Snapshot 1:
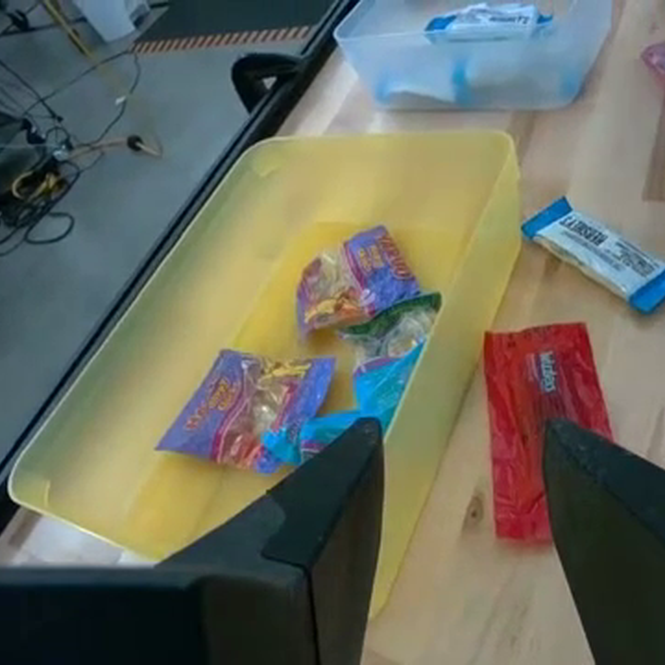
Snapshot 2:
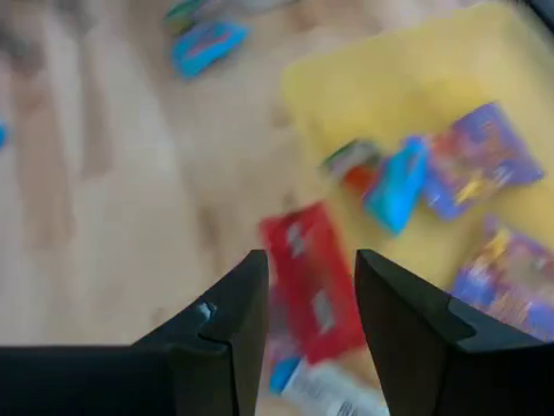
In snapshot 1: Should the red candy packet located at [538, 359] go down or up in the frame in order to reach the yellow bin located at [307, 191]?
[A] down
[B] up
[B] up
